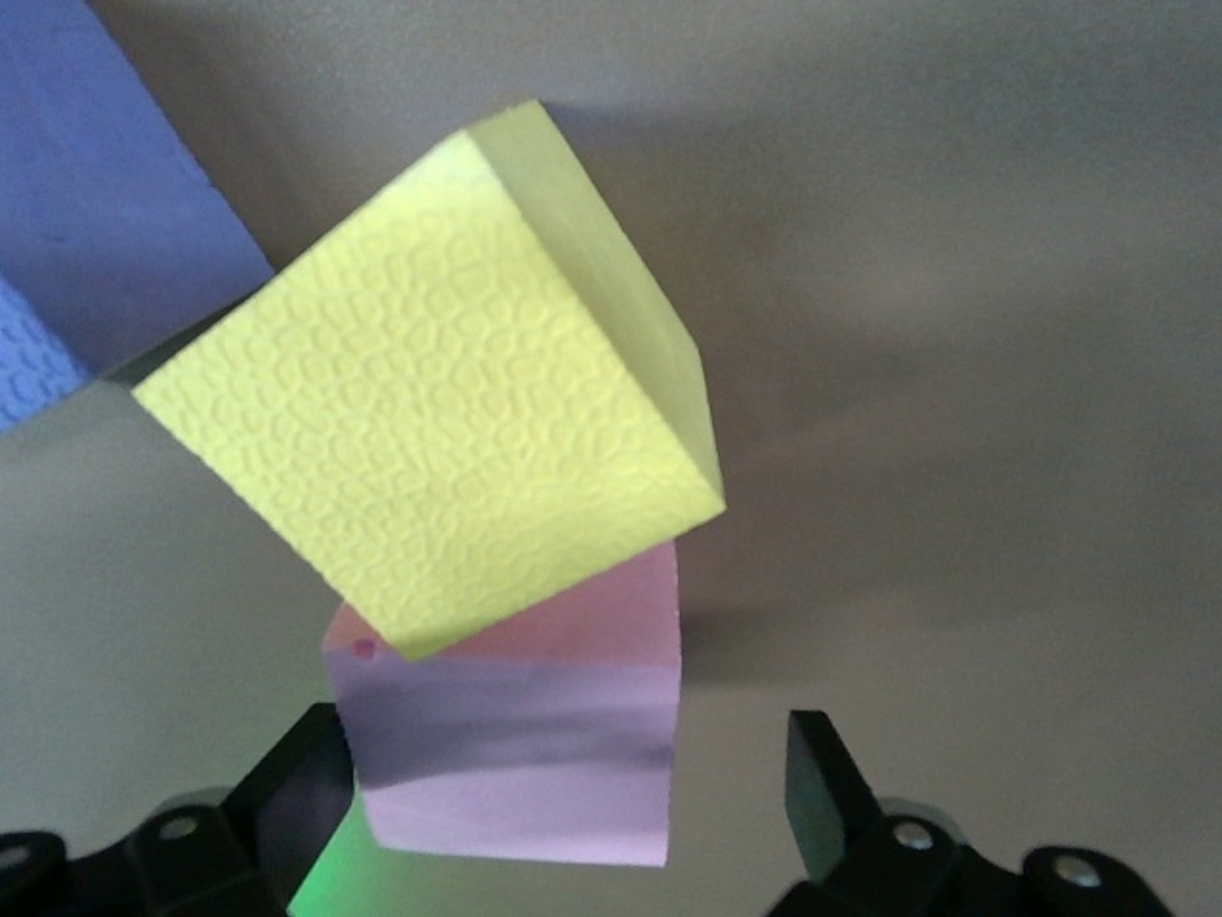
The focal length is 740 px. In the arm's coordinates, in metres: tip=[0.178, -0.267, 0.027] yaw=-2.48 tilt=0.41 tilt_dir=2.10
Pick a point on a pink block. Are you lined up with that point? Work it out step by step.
Pink block: pixel (518, 734)
Spot straight below the gripper: (570, 746)
Error right in the picture ≈ -0.005 m
Error up in the picture ≈ 0.026 m
Picture right, in the arm's axes = (cos(yaw), sin(yaw)) = (cos(-2.48), sin(-2.48)) = (-0.789, -0.614)
Picture up, in the arm's axes = (-sin(yaw), cos(yaw)) = (0.614, -0.789)
Move = error right · picture right + error up · picture up = -0.005 · (-0.789, -0.614) + 0.026 · (0.614, -0.789) = (0.020, -0.017) m
Target = tip + move = (0.178, -0.267) + (0.020, -0.017) = (0.198, -0.284) m
Length of the move = √(0.020² + (-0.017)²) = 0.026 m
Lined up (within 0.02 m)? 0.026 ≥ 0.02, so no
